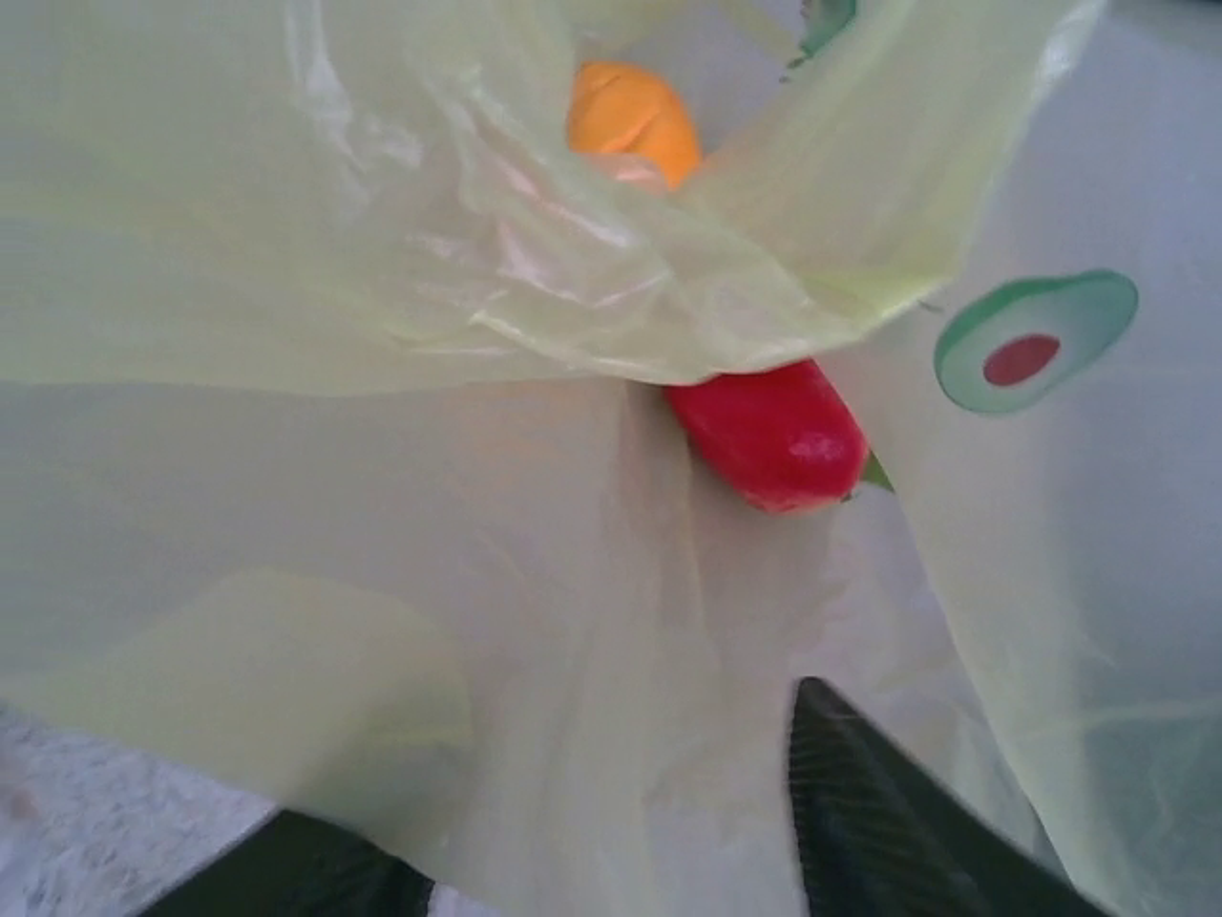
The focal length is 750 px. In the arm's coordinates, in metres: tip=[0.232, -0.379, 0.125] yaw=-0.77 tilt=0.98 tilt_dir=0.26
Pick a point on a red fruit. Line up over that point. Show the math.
Red fruit: pixel (774, 432)
Going straight down, the gripper lands at: (342, 712)
Offset right in the picture ≈ 0.109 m
Offset up in the picture ≈ 0.081 m
Picture right, in the arm's axes = (cos(yaw), sin(yaw)) = (cos(-0.77), sin(-0.77)) = (0.718, -0.696)
Picture up, in the arm's axes = (-sin(yaw), cos(yaw)) = (0.696, 0.718)
Move = offset right × picture right + offset up × picture up = 0.109 × (0.718, -0.696) + 0.081 × (0.696, 0.718) = (0.135, -0.018) m
Goal = tip + move = (0.232, -0.379) + (0.135, -0.018) = (0.367, -0.397) m
Distance to move = √(0.135² + (-0.018)²) = 0.136 m
Lined up to begin with (within 0.02 m)? 0.136 ≥ 0.02, so no
